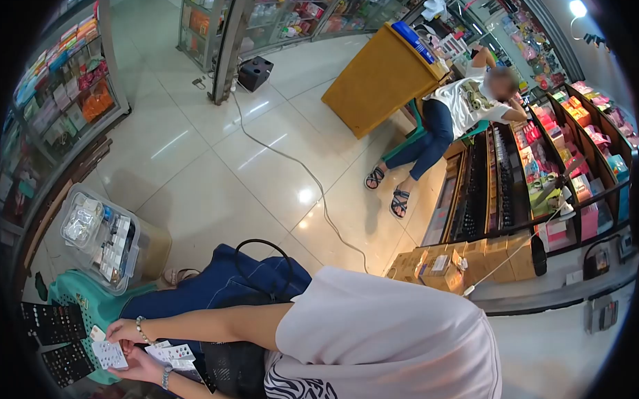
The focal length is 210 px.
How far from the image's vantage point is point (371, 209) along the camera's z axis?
133.1cm

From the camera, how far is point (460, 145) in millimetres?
1807

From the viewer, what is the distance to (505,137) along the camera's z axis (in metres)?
1.63

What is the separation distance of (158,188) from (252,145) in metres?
0.54

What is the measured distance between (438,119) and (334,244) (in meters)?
0.94

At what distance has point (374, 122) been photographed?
1315 mm

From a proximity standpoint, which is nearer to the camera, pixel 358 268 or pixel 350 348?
pixel 350 348

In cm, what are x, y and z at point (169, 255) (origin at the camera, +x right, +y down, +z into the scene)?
(-65.9, 24.4, 73.9)

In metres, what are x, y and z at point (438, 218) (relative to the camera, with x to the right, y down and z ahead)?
(0.963, 0.150, 1.527)

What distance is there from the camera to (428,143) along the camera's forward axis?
3.509ft

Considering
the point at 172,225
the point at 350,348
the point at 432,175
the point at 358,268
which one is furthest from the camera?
the point at 432,175

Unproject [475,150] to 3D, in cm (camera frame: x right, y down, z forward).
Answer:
(167.7, -53.2, 177.9)

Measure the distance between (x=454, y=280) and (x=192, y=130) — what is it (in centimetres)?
159.8

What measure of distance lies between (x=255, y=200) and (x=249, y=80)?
0.72 metres

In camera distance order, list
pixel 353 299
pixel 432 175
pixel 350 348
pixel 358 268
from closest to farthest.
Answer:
pixel 350 348, pixel 353 299, pixel 358 268, pixel 432 175

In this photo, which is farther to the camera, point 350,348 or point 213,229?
point 213,229

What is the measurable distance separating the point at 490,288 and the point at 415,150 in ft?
3.38

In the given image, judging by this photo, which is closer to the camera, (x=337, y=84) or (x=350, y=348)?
(x=350, y=348)

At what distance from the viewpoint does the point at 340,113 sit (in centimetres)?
143.4

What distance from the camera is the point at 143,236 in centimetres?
49.7

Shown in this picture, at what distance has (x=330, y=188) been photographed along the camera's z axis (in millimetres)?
1221

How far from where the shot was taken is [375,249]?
48.65 inches

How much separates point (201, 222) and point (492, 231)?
61.44 inches
